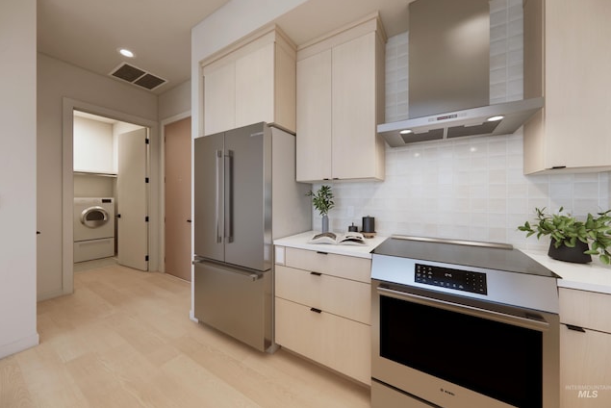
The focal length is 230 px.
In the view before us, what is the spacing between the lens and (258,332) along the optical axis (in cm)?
184

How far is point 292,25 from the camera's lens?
74.5 inches

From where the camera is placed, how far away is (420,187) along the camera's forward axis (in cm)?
190

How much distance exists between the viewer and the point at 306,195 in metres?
2.33

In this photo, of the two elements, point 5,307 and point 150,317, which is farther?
point 150,317

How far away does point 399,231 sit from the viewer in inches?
78.0

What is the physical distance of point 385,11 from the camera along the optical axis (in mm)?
1752

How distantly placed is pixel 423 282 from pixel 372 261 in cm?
29

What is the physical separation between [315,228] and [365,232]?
568 millimetres

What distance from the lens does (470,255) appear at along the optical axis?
1361 mm

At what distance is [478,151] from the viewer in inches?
66.8

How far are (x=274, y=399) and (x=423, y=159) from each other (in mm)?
2003

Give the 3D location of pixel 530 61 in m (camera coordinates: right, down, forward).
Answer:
(1.38, -0.87, 1.44)

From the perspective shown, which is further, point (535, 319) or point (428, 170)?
point (428, 170)

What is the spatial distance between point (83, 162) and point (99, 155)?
0.33 metres

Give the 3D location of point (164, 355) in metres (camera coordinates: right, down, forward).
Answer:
(-1.14, 1.22, 1.89)

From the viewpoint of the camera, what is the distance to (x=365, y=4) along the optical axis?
1.69 metres

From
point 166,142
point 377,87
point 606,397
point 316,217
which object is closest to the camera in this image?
point 606,397

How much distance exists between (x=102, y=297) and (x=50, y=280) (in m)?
0.68

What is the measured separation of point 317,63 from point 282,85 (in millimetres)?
372

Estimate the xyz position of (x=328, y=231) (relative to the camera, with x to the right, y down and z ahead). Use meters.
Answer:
(0.22, 0.26, 2.23)

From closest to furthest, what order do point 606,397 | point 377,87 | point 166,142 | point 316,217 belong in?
point 606,397, point 377,87, point 316,217, point 166,142

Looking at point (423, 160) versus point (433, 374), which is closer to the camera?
point (433, 374)
